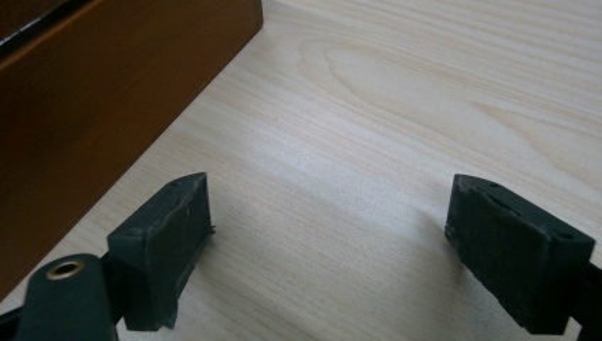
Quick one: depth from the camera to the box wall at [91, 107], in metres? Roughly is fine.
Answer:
0.09 metres
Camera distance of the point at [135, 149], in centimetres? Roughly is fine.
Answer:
11 centimetres
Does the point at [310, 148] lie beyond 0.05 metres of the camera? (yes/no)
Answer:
yes
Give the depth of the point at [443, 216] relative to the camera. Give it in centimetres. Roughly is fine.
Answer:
11 centimetres
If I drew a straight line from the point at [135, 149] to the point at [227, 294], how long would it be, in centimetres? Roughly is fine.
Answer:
6 centimetres
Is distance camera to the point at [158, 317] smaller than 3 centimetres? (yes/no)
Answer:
no
